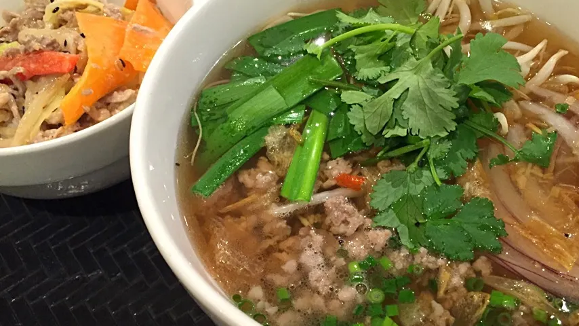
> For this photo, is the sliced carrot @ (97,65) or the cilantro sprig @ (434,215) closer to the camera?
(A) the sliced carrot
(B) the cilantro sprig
(B)
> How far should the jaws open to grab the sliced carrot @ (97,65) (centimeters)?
1.9 centimeters
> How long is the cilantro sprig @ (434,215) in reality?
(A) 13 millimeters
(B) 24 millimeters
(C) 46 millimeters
(C)
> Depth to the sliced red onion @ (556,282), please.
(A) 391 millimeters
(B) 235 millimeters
(B)
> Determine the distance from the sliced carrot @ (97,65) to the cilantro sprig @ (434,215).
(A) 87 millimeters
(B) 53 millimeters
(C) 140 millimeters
(C)
